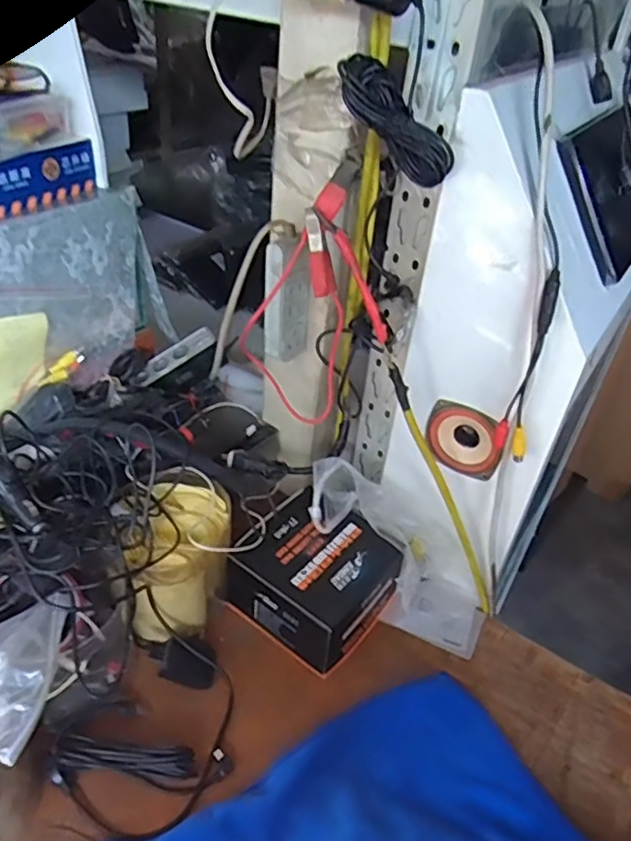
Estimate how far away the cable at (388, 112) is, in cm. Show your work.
Edge pixels: (343, 59), (442, 182)
Real size: about 11.7 cm
Size in pixels = sqrt((442 - 343)^2 + (182 - 59)^2) = 158 px
Focal length: about 630 px
Distance from the camera = focal length * real size / size in pixels = 630 * 11.7 / 158 = 46.7 cm
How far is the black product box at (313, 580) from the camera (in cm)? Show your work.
Edge pixels: (251, 528), (374, 626)
Real size: about 16.2 cm
Size in pixels = sqrt((374 - 251)^2 + (626 - 528)^2) = 157 px
Distance from the camera = focal length * real size / size in pixels = 630 * 16.2 / 157 = 65.0 cm
